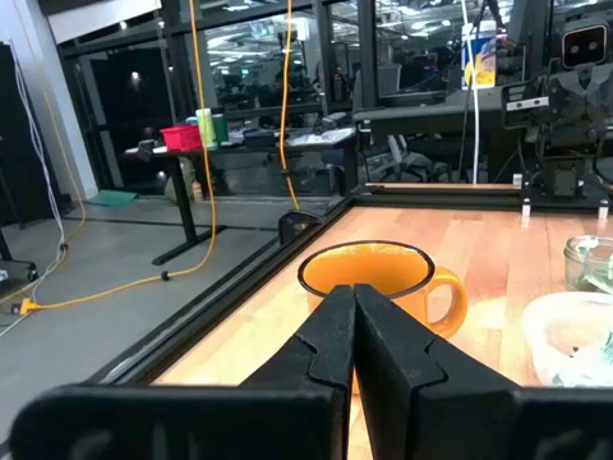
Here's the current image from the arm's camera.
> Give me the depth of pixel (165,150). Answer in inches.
around 98.6 inches
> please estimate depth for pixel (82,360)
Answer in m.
around 1.883 meters
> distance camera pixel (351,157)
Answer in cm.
around 232.8 centimeters
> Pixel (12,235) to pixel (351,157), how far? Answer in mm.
around 3443 millimeters
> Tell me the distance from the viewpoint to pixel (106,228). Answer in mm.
around 3864 millimeters
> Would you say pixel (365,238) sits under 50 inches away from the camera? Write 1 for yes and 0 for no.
1
